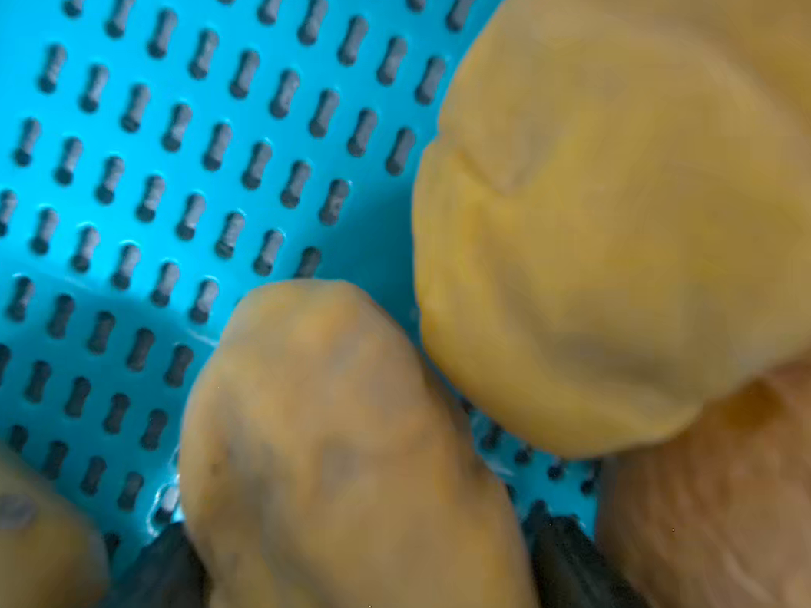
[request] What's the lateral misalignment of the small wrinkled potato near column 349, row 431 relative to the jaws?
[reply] left: 0.003m
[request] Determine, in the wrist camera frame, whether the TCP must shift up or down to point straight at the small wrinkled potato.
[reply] up
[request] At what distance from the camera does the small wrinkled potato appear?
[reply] 0.067m
